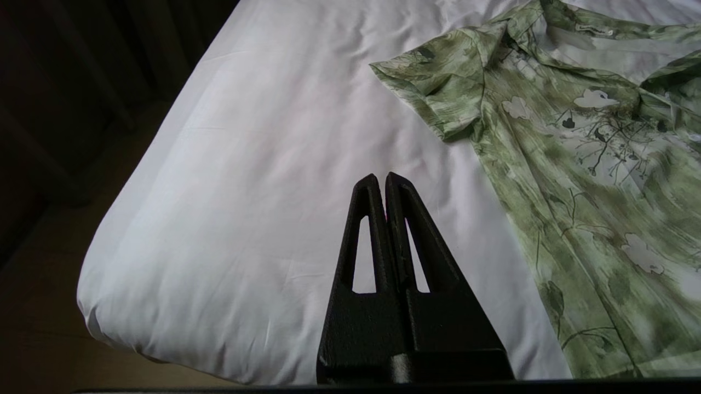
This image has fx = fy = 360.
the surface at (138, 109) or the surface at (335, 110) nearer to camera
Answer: surface at (335, 110)
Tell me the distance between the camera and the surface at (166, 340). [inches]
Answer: 10.7
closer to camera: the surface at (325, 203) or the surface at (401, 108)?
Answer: surface at (325, 203)
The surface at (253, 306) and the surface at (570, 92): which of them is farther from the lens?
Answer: surface at (570, 92)
